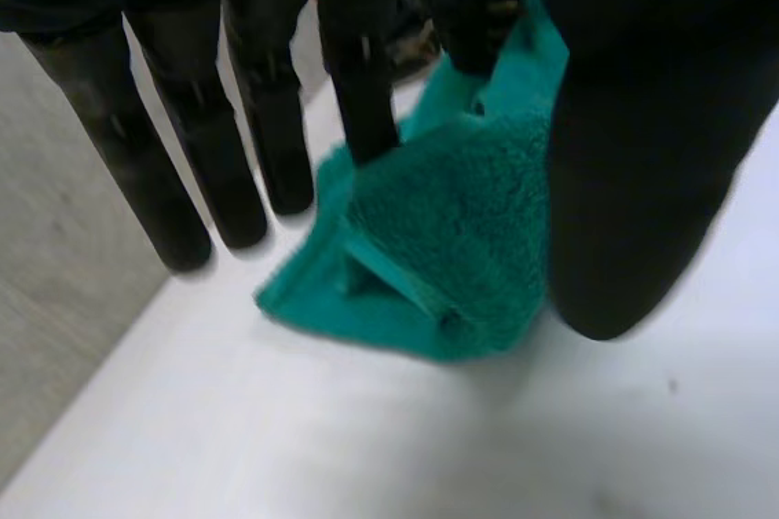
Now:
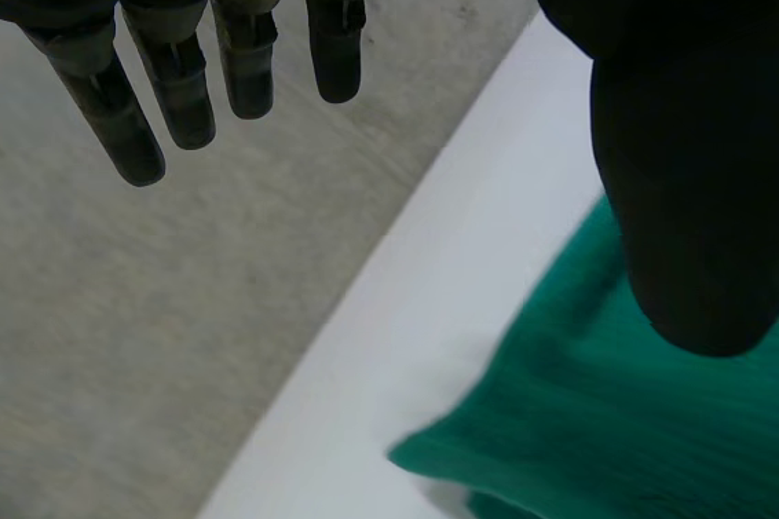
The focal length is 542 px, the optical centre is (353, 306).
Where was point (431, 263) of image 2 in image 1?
[82, 465]
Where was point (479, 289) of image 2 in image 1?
[96, 514]
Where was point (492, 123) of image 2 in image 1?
[164, 319]
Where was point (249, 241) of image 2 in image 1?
out of view
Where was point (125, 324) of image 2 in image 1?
out of view
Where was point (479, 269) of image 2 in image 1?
[104, 489]
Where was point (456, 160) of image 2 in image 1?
[134, 347]
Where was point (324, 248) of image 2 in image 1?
out of view
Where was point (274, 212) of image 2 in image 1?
out of view
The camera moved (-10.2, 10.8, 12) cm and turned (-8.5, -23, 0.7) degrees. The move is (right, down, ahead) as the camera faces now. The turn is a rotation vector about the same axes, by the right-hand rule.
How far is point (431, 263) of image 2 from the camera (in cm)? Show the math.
In image 1: (82, 465)
Lens distortion: small
Without the rotation = (82, 465) rotated by (8.5, 23, -0.7) degrees = (325, 370)
Disparity in y = 370 - 263 = 107 px
Pixels from centre = 370 - 306 = 64 px
Depth = (focal length * move down - pixels from centre * move ahead) / disparity = (542 * 10.8 - 64 * 12) / 107 = (5853.6 - 768) / 107 = 5085.6 / 107 = 47.5 cm
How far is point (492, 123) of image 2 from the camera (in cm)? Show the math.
In image 1: (164, 319)
Lens distortion: small
Without the rotation = (164, 319) rotated by (8.5, 23, -0.7) degrees = (388, 240)
Disparity in y = 240 - 123 = 117 px
Pixels from centre = 240 - 306 = -66 px
Depth = (focal length * move down - pixels from centre * move ahead) / disparity = (542 * 10.8 - (-66) * 12) / 117 = (5853.6 - (-792)) / 117 = 6645.6 / 117 = 56.8 cm
